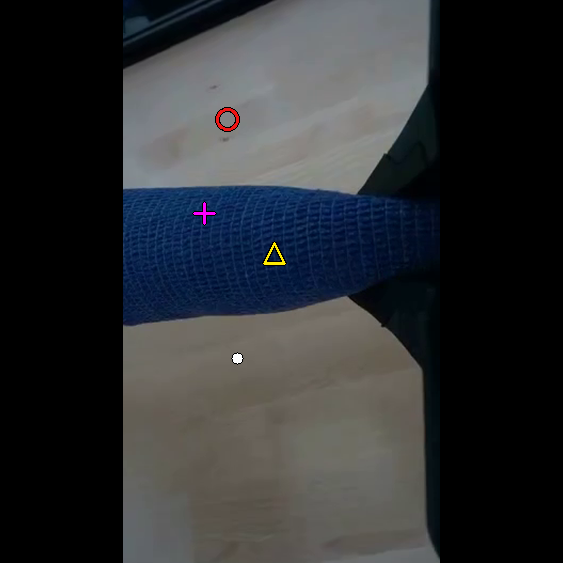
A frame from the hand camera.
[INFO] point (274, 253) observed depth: 75 mm.
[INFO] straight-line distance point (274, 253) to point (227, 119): 290 mm.
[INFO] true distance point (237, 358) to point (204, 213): 168 mm.
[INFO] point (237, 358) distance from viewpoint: 236 mm.
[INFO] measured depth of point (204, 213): 83 mm.
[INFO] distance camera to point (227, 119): 322 mm.
